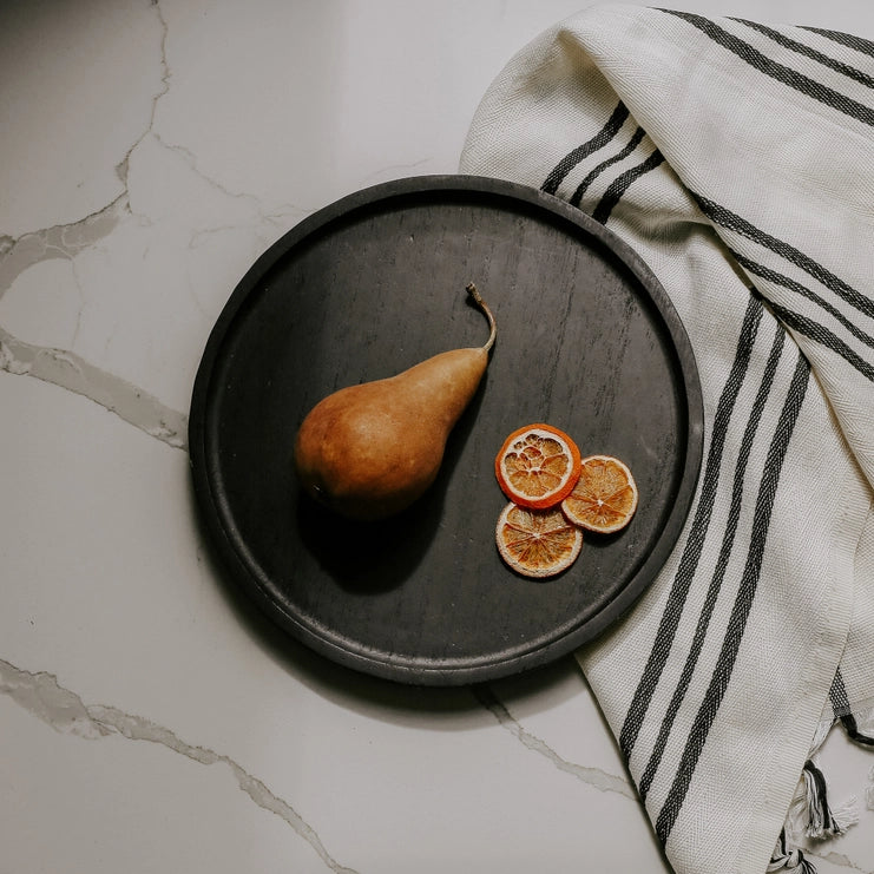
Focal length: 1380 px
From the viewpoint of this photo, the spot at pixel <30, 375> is 79.3 centimeters away.
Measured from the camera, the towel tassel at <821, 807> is 74.7 centimeters away.
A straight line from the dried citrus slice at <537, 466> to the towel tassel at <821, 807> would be 24.1 centimeters long.
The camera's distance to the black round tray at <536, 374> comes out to 76.3 centimeters.
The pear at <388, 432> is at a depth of 70.5 centimeters.
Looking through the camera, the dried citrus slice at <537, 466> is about 74.4 centimeters away.
